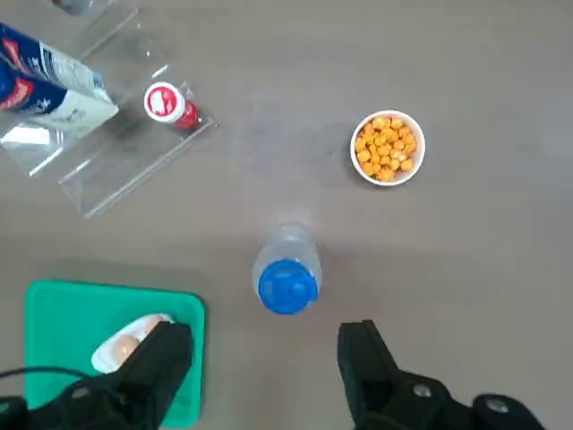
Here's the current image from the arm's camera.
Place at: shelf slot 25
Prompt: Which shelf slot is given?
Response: The label gives shelf slot 25.

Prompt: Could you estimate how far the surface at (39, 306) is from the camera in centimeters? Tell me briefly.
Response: Somewhere near 64.2 cm.

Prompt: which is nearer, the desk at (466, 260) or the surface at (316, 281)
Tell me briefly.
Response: The surface at (316, 281) is closest.

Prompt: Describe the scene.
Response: A greyish surface holds a clear bottle, a small white bowl of round yellow-orange pieces, and a green tray with a white item on it. At the upper left, blue and white packages and a small red and white container sit by clear plastic. Two black robotic parts reach in from the bottom edge.

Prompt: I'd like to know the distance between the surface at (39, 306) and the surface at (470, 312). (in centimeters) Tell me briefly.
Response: Around 80.2 cm.

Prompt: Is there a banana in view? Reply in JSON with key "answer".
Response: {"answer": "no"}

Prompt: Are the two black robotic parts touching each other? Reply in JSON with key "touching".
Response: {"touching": false}

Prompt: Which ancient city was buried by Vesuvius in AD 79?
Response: Pompeii was buried when Vesuvius erupted in AD 79.

